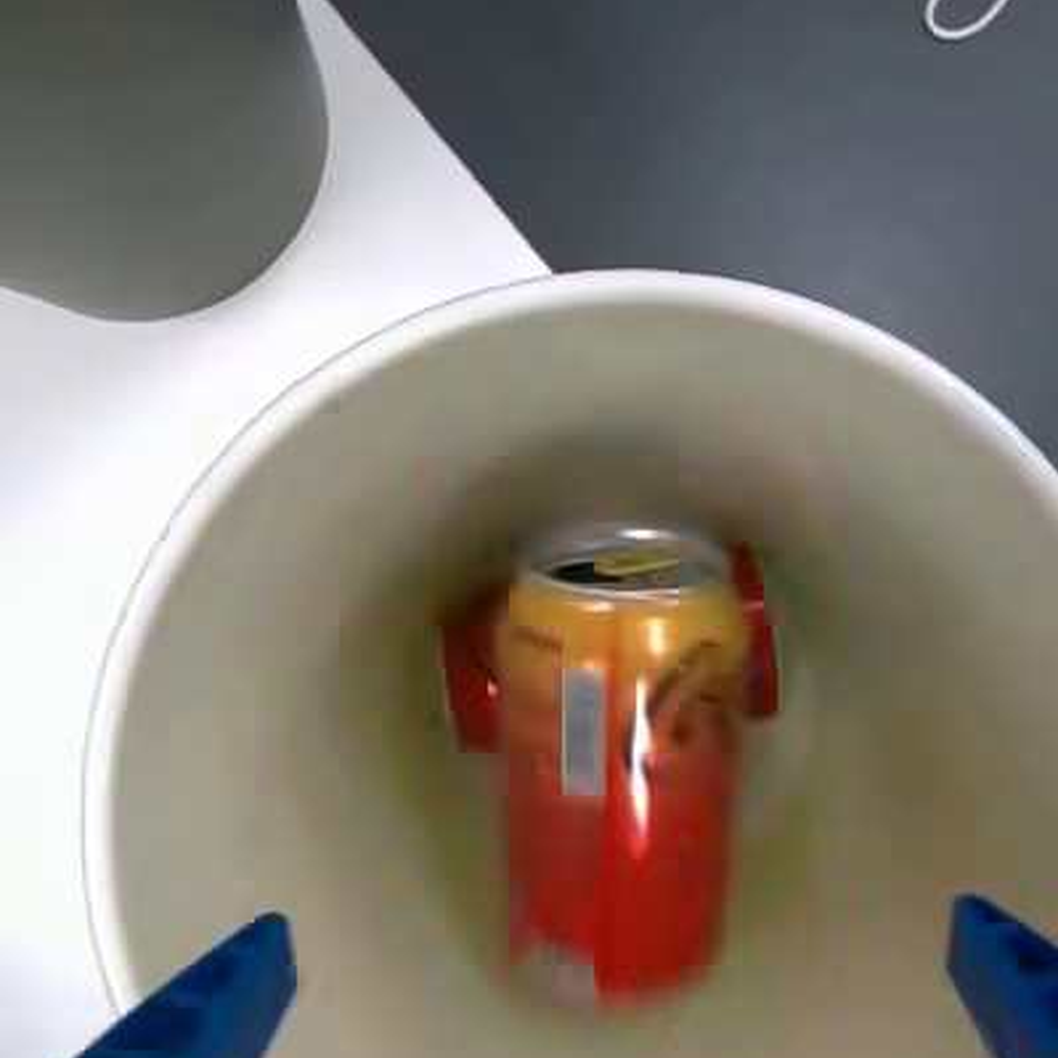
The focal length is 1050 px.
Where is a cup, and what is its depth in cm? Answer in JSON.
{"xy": [955, 664], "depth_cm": 26.9}
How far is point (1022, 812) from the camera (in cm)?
24.4
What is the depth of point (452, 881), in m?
0.34
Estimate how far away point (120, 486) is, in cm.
43.4
